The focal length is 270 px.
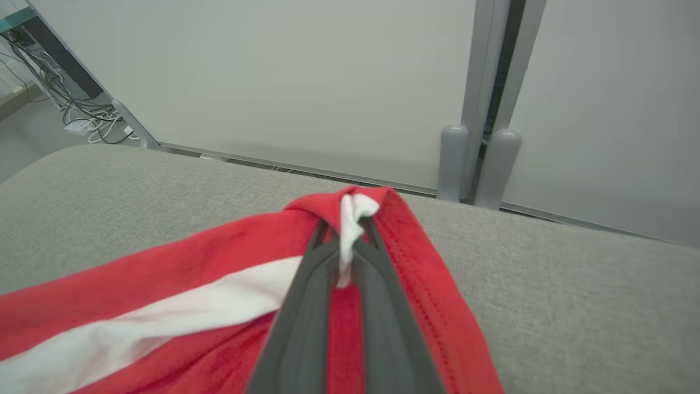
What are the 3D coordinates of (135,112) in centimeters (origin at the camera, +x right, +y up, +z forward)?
(-60.6, 22.8, 74.7)

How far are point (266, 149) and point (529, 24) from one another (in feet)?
1.72

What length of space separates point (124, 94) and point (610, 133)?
1.02 metres

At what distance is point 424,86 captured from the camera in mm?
366

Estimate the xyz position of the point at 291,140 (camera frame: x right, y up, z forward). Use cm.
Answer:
(-12.1, 10.9, 56.4)

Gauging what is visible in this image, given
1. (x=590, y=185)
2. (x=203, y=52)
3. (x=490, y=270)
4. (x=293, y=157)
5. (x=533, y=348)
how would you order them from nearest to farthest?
(x=533, y=348) < (x=490, y=270) < (x=590, y=185) < (x=203, y=52) < (x=293, y=157)

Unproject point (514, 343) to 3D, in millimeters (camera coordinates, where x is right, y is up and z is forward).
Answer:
(85, -77, 132)

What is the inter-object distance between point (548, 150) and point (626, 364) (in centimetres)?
31.8

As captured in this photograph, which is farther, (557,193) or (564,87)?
(557,193)

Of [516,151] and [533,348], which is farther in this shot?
[516,151]

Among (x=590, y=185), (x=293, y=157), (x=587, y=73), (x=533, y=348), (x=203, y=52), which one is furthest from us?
(x=293, y=157)

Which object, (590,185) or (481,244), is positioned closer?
(481,244)

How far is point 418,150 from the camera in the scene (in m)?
0.45

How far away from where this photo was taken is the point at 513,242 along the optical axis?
164mm

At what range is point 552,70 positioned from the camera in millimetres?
294

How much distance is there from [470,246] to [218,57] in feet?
1.68

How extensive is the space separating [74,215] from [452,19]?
45.1cm

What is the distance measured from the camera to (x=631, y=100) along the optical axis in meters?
0.28

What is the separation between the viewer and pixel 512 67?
30.9 cm

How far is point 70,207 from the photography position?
0.27 meters

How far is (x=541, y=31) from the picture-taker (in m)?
0.27

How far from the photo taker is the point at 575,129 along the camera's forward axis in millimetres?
330

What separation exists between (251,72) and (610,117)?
521 mm
